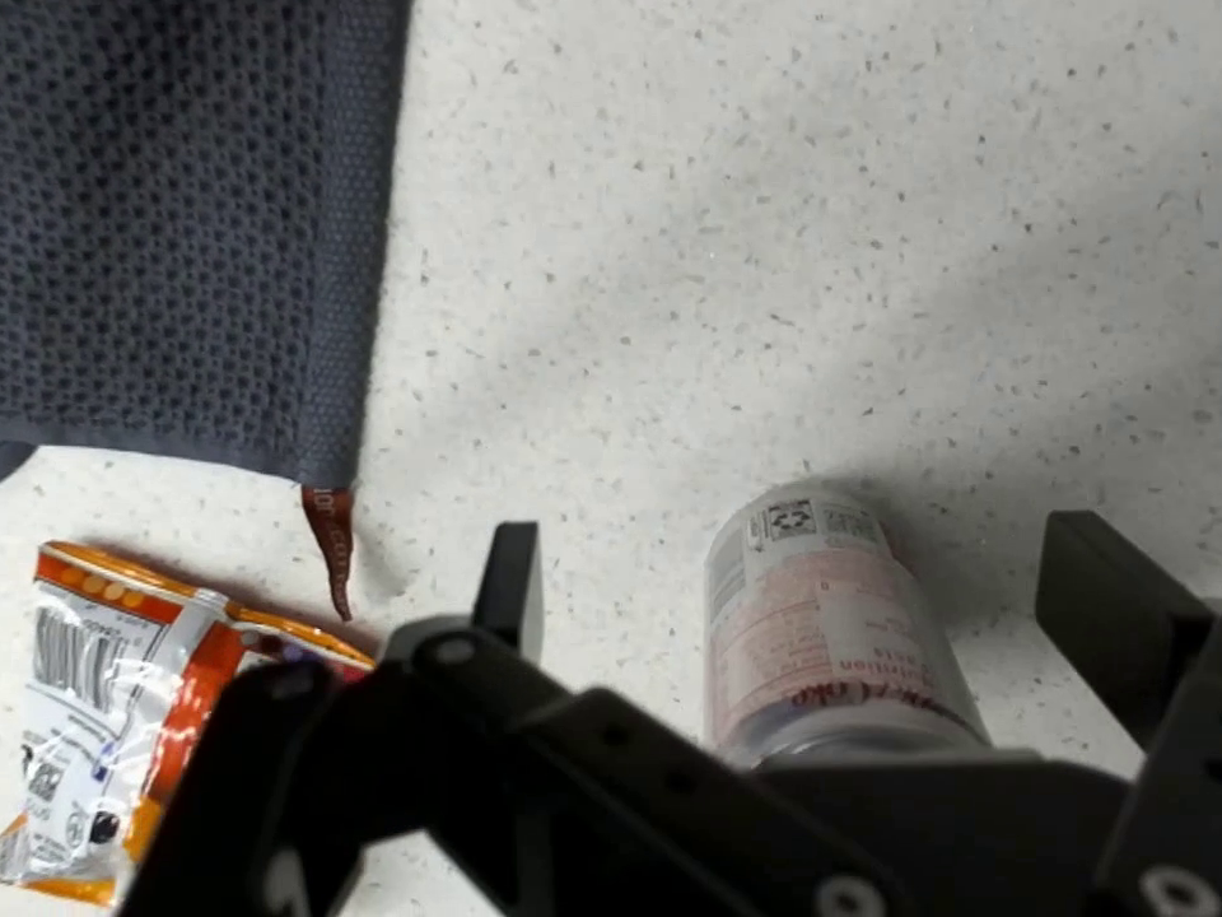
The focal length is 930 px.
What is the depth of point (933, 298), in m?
0.228
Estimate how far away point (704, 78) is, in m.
0.214
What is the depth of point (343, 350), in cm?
24.2
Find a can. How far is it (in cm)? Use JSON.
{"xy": [831, 666], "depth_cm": 17.1}
